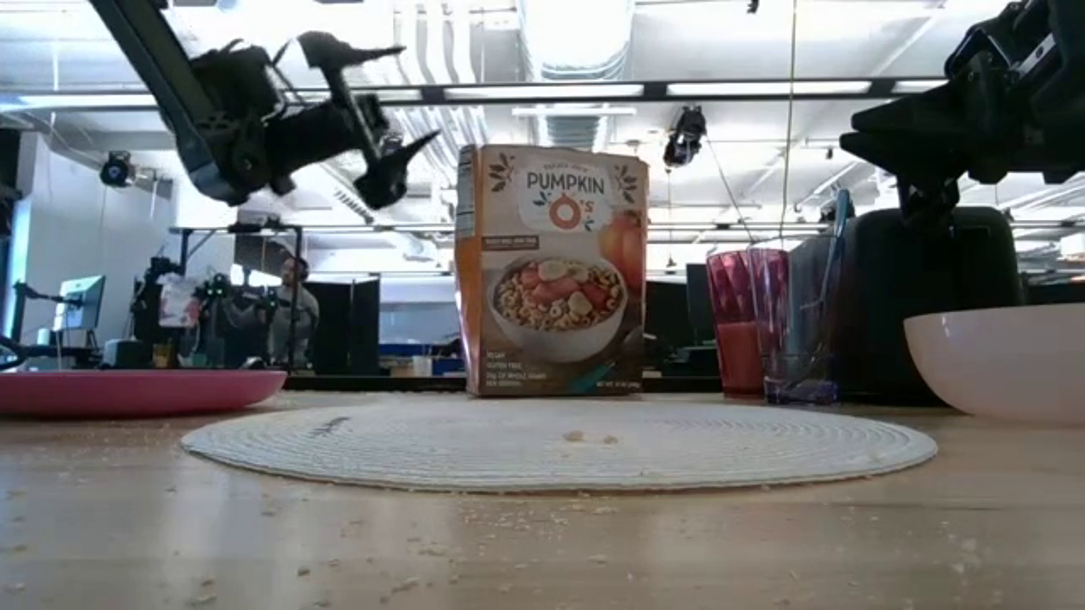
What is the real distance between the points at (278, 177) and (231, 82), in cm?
10.8
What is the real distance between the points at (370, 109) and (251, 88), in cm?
12.5
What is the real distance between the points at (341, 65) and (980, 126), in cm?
52.9
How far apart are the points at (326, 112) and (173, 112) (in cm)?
13.9
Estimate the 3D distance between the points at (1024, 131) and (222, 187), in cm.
65.9
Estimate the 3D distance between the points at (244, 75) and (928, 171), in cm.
62.1
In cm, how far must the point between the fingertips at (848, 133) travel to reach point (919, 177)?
6.1
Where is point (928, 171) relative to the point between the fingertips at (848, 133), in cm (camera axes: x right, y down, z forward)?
5.6, 2.8, -0.1
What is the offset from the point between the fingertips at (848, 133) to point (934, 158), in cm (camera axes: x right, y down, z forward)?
6.3, 1.7, 0.3
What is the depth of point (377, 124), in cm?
65.5
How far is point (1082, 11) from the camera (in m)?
0.29
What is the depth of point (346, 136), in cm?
59.9
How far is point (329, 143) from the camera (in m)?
0.59
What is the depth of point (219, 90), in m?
0.56
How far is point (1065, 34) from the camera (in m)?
0.29
